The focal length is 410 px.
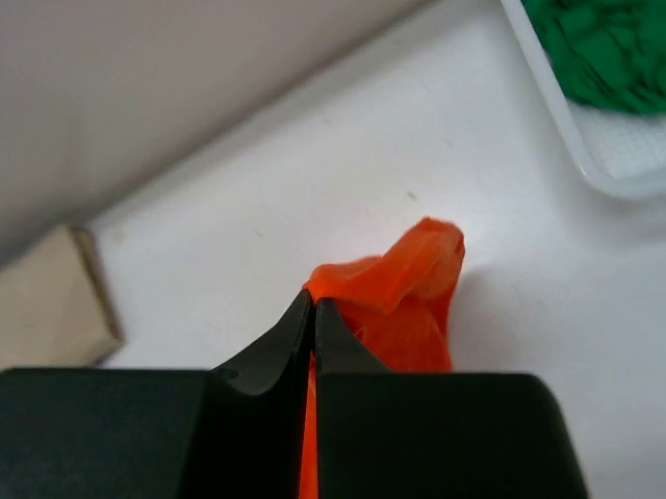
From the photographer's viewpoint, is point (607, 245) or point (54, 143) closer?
point (607, 245)

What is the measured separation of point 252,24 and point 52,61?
0.208 m

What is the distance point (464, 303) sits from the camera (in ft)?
1.380

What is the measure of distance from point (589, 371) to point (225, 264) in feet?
1.394

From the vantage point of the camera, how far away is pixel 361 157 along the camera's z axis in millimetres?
487

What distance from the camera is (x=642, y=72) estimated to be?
1.179ft

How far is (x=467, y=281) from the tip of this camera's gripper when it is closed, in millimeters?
310

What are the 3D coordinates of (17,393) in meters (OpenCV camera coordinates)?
(-0.025, 0.011, 0.032)

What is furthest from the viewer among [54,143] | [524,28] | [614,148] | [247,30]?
[54,143]

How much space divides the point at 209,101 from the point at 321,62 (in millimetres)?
154

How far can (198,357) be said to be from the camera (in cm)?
53.4

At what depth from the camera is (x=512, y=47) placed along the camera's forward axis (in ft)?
1.438

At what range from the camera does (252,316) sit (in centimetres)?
51.3

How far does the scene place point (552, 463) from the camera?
29 millimetres

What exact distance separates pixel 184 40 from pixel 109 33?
0.238 feet

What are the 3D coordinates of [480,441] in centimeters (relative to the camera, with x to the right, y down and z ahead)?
(1.1, 1.4, 3.0)

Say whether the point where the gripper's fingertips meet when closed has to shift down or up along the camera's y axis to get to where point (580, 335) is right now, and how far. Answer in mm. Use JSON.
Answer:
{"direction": "down", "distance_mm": 58}

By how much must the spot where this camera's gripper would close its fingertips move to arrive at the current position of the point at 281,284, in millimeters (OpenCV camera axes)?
(-58, 19, 354)

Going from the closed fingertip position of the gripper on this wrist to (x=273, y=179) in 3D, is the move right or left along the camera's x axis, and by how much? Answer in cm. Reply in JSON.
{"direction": "left", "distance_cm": 7.2}

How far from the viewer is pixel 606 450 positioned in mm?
358

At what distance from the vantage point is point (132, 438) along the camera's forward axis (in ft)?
0.098

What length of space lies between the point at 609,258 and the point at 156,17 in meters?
0.499

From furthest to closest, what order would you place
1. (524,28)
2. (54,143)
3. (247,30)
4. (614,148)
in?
(54,143) > (247,30) > (614,148) > (524,28)

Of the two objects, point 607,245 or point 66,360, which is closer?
point 607,245

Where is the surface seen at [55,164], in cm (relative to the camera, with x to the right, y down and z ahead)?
(-37.7, -12.4, 54.7)

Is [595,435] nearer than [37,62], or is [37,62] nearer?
[595,435]

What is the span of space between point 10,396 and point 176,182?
0.607 m
